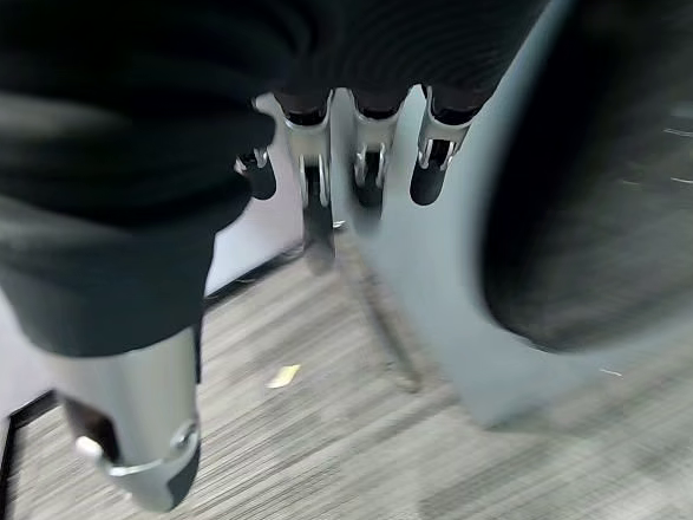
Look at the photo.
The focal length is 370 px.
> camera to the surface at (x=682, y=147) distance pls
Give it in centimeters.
The photo places the surface at (x=682, y=147) at a depth of 23.6 cm.
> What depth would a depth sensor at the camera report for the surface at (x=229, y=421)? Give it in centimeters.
The camera is separated from the surface at (x=229, y=421) by 77.7 cm.
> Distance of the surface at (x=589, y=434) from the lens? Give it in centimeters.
The scene depth at the surface at (x=589, y=434) is 52.4 cm.
